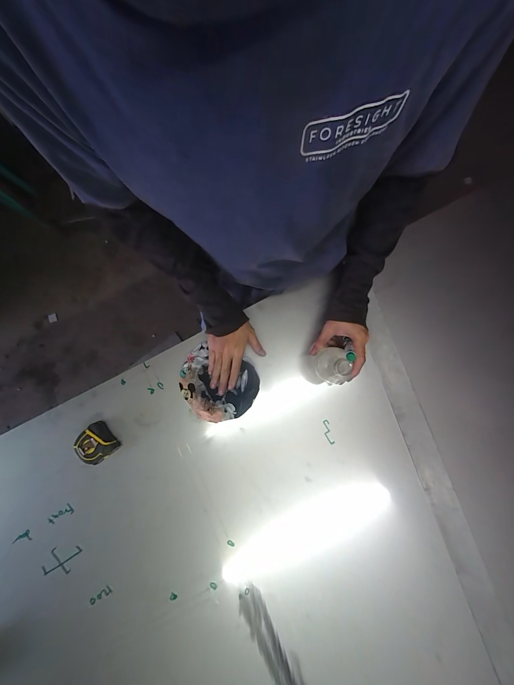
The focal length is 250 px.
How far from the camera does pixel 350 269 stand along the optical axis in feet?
1.55

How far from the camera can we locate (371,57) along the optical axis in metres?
0.18

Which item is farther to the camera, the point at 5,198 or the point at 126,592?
the point at 5,198

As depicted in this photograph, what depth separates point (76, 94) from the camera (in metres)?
0.20

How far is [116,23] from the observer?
15.3cm

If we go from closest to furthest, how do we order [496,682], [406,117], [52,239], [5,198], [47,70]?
[47,70], [406,117], [496,682], [5,198], [52,239]

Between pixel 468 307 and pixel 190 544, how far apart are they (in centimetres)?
149.3

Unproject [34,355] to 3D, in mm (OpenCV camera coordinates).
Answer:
(-1234, 74, 1411)

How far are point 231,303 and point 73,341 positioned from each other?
4.328 feet

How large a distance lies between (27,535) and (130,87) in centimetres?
77.1

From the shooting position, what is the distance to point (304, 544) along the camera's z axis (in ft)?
1.66

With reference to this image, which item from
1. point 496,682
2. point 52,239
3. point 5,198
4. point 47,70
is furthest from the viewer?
point 52,239

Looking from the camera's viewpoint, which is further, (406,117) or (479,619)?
(479,619)

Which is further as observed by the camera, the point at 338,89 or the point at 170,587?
the point at 170,587

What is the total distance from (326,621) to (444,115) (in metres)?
0.79

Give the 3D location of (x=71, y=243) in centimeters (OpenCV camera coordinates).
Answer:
(-118.8, -63.4, 162.5)

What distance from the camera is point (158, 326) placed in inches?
55.42

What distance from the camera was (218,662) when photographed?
471 millimetres

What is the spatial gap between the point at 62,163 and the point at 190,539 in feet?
2.14

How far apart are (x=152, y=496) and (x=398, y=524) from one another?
491mm

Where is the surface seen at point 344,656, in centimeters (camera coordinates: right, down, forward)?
(16.1, 57.7, 46.8)

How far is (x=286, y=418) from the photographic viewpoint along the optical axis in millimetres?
553

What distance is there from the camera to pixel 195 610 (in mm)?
491
